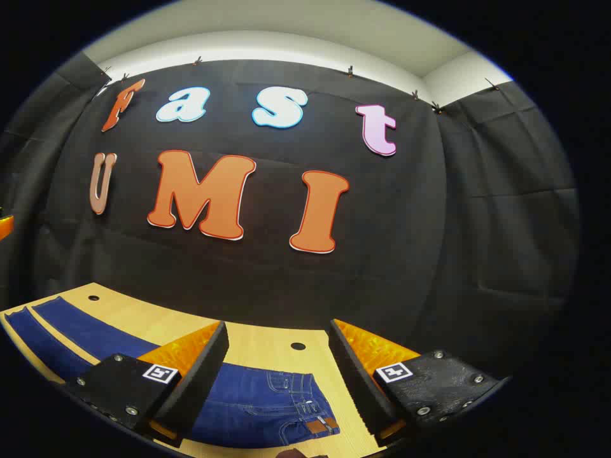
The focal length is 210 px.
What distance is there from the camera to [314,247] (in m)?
0.665

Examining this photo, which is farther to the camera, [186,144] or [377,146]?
[377,146]

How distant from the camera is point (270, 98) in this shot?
23.10 inches

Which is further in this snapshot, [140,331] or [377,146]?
[377,146]

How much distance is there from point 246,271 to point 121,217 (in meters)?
0.535

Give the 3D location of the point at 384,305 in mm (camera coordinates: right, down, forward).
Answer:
(355, 367, 779)

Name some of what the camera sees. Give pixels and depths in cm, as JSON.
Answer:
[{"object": "black cloth wall", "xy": [439, 254], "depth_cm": 81.0}]

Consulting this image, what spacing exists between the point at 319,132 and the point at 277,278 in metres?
0.587

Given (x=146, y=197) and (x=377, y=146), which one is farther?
(x=377, y=146)

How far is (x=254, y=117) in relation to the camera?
1.910 feet

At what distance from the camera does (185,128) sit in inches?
21.09

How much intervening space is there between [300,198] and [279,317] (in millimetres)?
489

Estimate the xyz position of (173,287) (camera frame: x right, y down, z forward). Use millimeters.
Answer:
(-469, 243, 592)

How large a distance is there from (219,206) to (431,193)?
2.773 ft

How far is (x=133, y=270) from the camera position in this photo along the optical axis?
548 mm

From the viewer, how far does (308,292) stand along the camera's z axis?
0.693m

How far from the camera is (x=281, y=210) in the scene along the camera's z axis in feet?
2.072

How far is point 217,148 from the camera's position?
568mm
